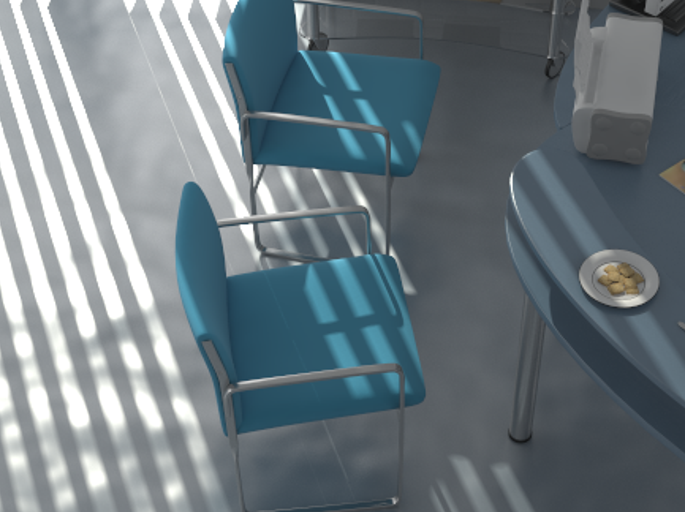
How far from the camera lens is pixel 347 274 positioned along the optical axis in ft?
11.5

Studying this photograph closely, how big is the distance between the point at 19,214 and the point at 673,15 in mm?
2002

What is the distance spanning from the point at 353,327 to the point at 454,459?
1.60ft

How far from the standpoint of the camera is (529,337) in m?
3.34

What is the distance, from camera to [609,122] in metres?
3.17

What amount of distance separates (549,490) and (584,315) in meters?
0.91

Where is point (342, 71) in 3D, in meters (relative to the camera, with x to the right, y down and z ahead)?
(0.00, -0.53, 4.08)

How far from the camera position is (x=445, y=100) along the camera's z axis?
15.1ft

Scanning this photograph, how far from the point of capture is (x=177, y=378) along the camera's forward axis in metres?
3.81

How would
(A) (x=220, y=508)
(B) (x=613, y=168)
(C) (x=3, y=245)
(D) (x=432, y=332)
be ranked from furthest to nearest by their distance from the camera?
(C) (x=3, y=245), (D) (x=432, y=332), (A) (x=220, y=508), (B) (x=613, y=168)

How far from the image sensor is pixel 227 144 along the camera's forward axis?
448 cm

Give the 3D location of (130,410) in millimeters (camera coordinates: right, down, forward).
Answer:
(-563, 411, 3741)

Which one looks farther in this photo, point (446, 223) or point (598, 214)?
point (446, 223)

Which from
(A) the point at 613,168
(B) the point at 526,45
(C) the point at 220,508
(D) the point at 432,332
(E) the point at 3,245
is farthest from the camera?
(B) the point at 526,45

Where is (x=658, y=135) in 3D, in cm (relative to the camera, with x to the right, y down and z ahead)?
(75, -29, 332)

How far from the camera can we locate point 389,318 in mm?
3413

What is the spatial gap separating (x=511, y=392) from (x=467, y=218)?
0.67 m

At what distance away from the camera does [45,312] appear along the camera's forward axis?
3.99 m

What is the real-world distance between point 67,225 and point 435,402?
4.19 feet

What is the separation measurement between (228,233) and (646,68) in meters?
1.45

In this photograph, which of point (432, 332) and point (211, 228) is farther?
point (432, 332)

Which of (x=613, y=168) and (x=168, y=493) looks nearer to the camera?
(x=613, y=168)

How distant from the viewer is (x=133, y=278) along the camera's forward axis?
4076 millimetres
